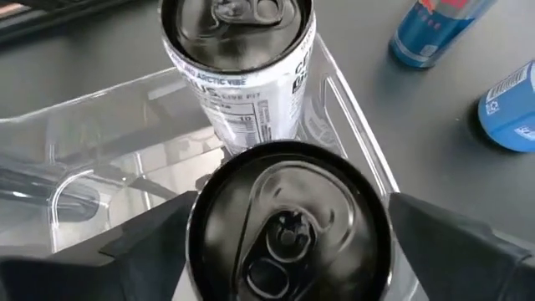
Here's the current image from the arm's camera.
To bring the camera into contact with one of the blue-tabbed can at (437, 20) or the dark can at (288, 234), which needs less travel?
The dark can.
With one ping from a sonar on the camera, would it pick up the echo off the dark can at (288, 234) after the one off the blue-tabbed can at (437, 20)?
No.
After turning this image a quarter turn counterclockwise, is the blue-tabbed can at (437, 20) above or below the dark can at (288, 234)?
Above.
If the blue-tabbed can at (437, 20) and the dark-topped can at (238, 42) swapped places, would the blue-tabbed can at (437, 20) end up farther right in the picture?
No.
